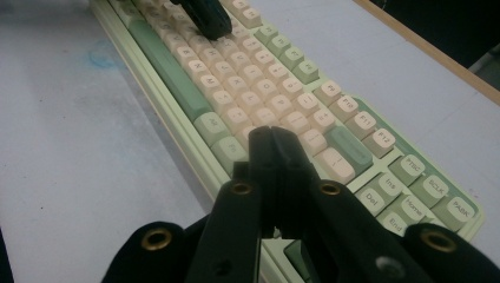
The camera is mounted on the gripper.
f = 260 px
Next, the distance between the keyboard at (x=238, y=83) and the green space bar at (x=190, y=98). That's roughly 0.041 meters.
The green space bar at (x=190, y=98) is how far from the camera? Roughly 0.183 meters from the viewpoint.
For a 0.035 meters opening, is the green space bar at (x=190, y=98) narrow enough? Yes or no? Yes.
